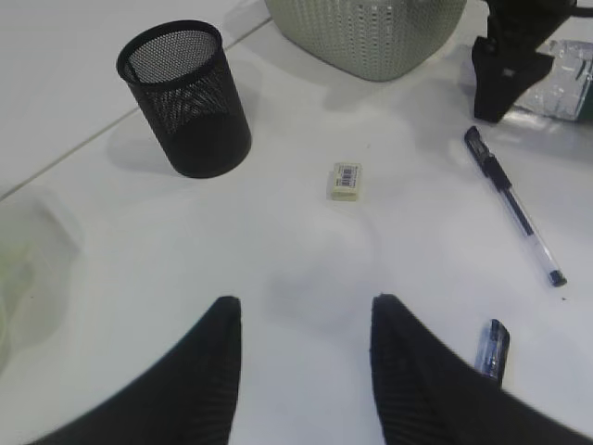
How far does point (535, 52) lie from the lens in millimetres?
327

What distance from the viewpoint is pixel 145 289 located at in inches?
13.66

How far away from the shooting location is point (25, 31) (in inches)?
24.01

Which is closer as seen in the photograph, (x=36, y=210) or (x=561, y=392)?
(x=561, y=392)

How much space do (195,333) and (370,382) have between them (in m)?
0.215

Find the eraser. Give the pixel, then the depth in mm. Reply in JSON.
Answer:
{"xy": [345, 181], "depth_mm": 369}

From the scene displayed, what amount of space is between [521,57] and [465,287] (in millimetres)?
171

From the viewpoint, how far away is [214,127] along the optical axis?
0.376m

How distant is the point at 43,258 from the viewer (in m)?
0.379

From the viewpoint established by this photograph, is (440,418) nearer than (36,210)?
Yes

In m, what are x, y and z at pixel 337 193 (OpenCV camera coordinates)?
(0.032, -0.011, 0.366)

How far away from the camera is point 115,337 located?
327 mm

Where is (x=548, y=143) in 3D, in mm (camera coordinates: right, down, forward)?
(206, -53, 377)

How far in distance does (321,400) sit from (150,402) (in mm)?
230

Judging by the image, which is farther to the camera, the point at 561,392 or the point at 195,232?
the point at 195,232

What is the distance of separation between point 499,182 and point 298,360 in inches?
7.97

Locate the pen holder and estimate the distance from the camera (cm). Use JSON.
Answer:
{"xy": [184, 97], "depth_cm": 34.3}

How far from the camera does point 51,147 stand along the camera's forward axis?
0.462 meters

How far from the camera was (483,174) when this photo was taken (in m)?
0.367
